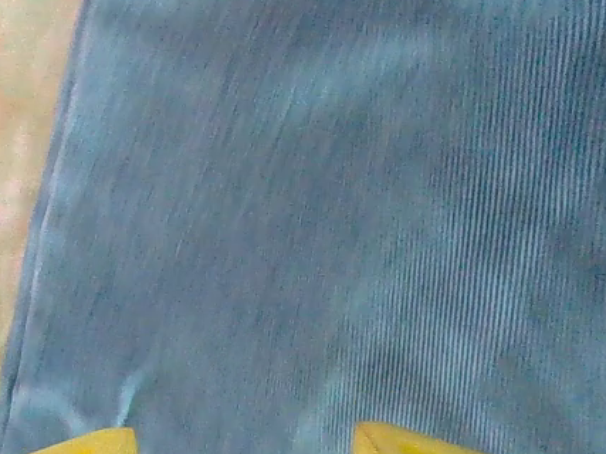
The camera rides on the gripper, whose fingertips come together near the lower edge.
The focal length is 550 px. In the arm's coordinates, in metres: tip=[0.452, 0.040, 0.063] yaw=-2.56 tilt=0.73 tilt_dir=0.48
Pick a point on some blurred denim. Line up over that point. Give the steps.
Blurred denim: at (373, 178)
Going straight down, the gripper lands at: (391, 326)
Offset right in the picture ≈ -0.006 m
Offset up in the picture ≈ 0.035 m
Picture right, in the arm's axes = (cos(yaw), sin(yaw)) = (cos(-2.56), sin(-2.56)) = (-0.836, -0.549)
Picture up, in the arm's axes = (-sin(yaw), cos(yaw)) = (0.549, -0.836)
Move = offset right * picture right + offset up * picture up = -0.006 * (-0.836, -0.549) + 0.035 * (0.549, -0.836) = (0.024, -0.026) m
New position = tip + move = (0.452, 0.040) + (0.024, -0.026) = (0.476, 0.014) m
Length of the move = sqrt(0.024^2 + (-0.026)^2) = 0.035 m
Lined up before moving (within 0.02 m)? 0.035 >= 0.02, so no
